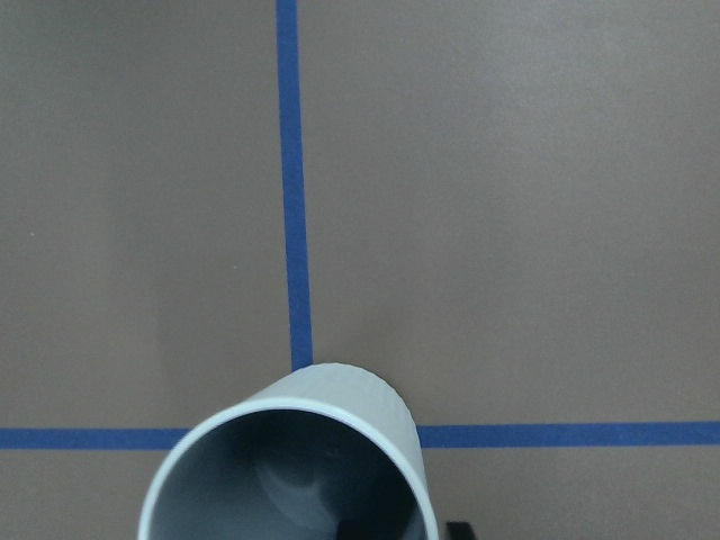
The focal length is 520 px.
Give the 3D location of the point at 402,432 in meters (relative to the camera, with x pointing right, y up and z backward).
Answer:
(0.014, -0.055, -0.174)

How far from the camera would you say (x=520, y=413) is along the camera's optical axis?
8.95 inches

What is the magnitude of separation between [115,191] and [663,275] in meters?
0.25

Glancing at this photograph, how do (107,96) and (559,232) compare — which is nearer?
(559,232)

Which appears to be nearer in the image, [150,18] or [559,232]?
[559,232]

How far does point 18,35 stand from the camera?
0.25 meters

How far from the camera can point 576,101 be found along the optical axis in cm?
22.9

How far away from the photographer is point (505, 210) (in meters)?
0.23

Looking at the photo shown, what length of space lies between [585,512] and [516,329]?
0.274 ft

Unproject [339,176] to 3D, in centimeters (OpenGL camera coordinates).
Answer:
(-1.0, 4.2, -23.8)

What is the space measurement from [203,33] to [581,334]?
22.1 centimetres

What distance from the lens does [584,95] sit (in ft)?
0.75

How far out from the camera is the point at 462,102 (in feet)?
0.77

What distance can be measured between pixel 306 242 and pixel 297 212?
0.01 meters

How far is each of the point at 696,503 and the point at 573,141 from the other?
164 millimetres

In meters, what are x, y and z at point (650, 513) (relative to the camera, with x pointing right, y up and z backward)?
(0.124, -0.105, -0.221)

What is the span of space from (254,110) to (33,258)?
0.13m

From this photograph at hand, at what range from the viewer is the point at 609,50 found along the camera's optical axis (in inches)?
9.01

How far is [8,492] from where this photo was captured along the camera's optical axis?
0.25 meters

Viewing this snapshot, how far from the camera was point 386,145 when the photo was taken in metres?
0.24
